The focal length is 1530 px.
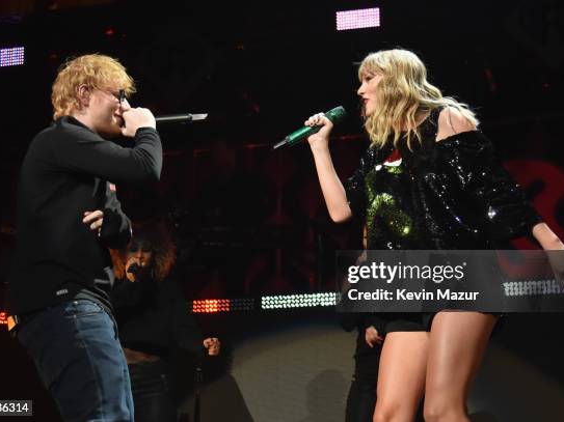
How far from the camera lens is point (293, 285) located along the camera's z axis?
49.1 feet

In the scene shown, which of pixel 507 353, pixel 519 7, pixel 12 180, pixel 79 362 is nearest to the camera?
pixel 79 362

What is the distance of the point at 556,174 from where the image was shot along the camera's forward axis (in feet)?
45.6

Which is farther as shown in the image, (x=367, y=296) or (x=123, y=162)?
(x=367, y=296)

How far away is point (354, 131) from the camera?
13.1 metres

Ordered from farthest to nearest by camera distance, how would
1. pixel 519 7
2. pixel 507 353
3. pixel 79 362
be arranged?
1. pixel 519 7
2. pixel 507 353
3. pixel 79 362

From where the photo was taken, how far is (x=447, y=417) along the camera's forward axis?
4341mm

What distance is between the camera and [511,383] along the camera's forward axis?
24.1ft

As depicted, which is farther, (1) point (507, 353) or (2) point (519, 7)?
(2) point (519, 7)

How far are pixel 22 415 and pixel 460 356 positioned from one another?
5.02 m

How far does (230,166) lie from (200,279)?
1.10 metres

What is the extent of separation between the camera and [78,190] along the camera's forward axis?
4.33 meters

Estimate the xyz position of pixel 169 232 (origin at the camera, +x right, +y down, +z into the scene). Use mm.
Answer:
(-819, 159, 11154)

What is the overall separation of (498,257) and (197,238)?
24.1 ft

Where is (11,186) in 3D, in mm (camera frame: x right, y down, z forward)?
(-2675, -247, 15134)

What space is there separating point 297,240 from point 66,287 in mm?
9022

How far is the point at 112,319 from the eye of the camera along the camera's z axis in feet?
14.3

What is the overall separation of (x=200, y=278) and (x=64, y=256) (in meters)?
10.2

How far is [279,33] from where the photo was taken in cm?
1145

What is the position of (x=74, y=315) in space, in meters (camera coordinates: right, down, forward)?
(-0.55, 0.28, 4.05)

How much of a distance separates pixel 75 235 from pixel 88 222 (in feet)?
0.21

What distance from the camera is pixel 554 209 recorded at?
13803 mm

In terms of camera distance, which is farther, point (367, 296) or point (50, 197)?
point (367, 296)
